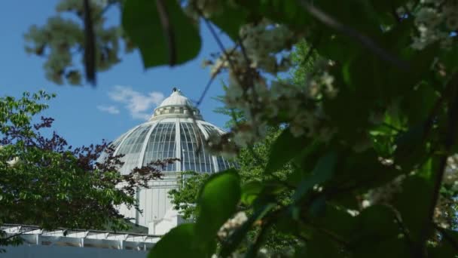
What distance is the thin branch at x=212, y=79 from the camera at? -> 206 centimeters
